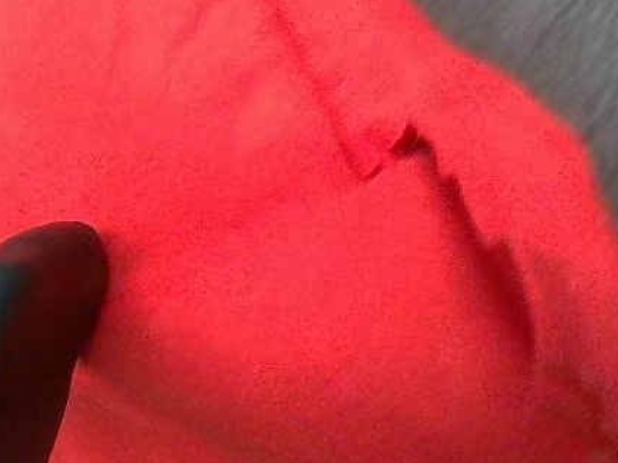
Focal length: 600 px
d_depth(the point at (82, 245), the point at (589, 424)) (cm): 2
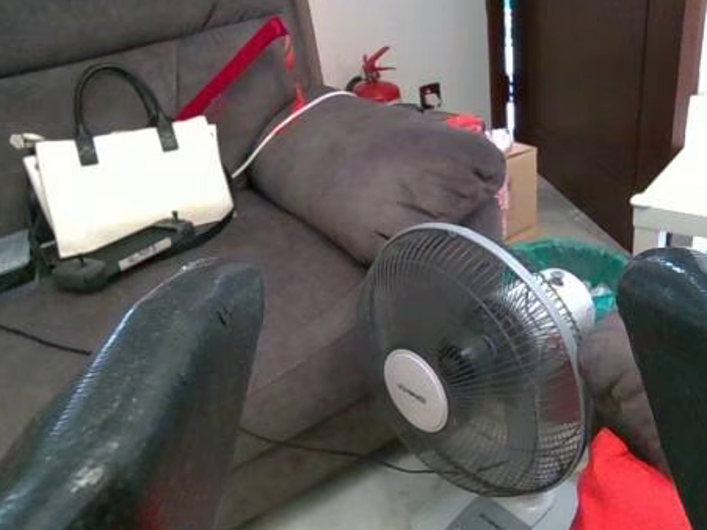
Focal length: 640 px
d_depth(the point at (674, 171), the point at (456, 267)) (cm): 54
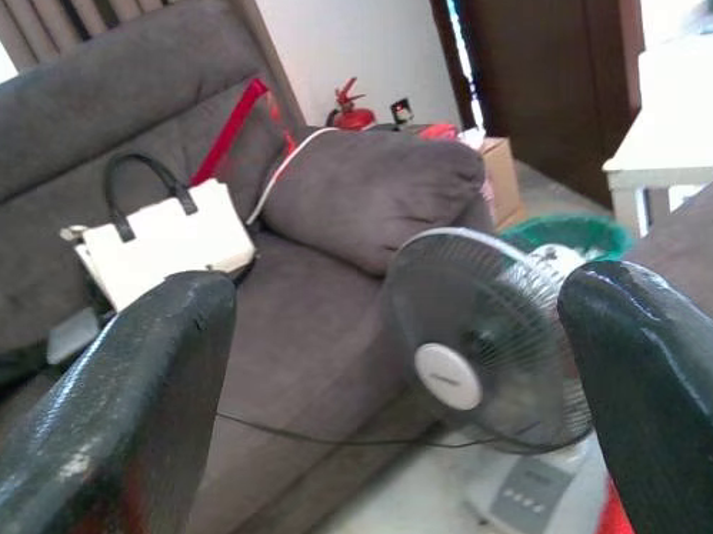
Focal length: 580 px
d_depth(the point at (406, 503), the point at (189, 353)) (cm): 99
